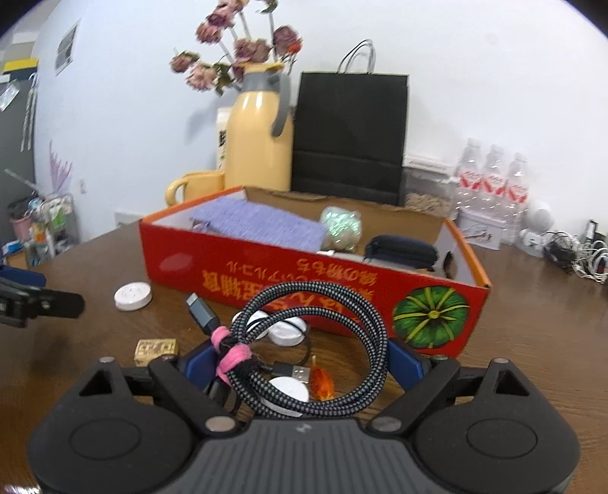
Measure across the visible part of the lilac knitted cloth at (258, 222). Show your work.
Real size ≈ 15.3 cm
Edges: (195, 210), (325, 235)
Size in pixels = √((325 - 195)² + (235 - 210)²) = 132 px
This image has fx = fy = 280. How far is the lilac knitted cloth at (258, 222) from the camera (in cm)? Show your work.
Depth = focal length × real size / size in pixels = 280 × 15.3 / 132 = 32.5 cm
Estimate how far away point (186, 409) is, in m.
0.060
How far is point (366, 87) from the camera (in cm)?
49.7
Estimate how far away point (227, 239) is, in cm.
22.4
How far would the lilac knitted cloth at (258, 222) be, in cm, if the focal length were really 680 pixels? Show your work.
Depth = focal length × real size / size in pixels = 680 × 15.3 / 132 = 78.8 cm
